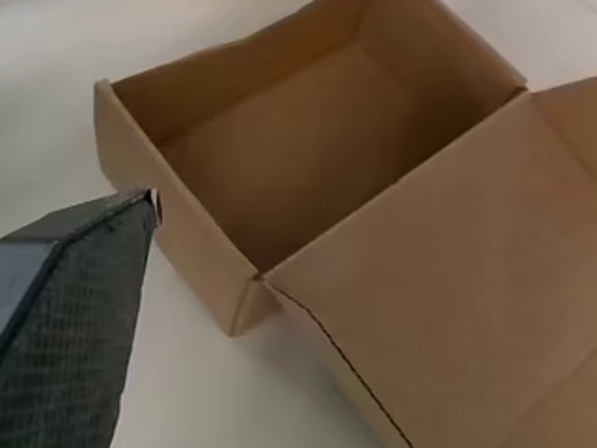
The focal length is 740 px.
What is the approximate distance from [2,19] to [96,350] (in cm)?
39.9

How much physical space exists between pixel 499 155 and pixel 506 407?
90mm

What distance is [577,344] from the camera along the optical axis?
0.823ft

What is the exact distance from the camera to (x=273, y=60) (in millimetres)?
324

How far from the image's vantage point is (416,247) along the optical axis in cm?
24.1

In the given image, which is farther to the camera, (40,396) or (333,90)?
(333,90)

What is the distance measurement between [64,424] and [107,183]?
0.880ft

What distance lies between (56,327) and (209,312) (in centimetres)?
20.7

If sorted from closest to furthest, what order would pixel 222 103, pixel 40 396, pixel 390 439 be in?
pixel 40 396 < pixel 390 439 < pixel 222 103

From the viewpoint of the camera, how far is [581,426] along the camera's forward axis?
0.234 meters

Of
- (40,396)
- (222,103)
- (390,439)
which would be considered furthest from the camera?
(222,103)

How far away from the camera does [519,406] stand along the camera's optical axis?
0.773 ft

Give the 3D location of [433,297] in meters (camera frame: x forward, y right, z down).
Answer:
(0.237, 0.044, 0.023)

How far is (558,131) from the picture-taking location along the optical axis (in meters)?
0.276

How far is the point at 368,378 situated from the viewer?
220mm

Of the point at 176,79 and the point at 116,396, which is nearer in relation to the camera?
the point at 116,396

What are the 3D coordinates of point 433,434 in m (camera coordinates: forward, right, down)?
(0.223, 0.041, 0.062)

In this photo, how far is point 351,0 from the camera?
325 millimetres

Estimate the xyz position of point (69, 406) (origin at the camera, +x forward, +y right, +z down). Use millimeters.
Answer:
(77, -22, 18)

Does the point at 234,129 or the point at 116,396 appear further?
the point at 234,129

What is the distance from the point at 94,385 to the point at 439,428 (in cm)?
16.0

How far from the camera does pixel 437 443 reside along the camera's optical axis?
0.222 m

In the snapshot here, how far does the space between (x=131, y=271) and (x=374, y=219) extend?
0.149 m
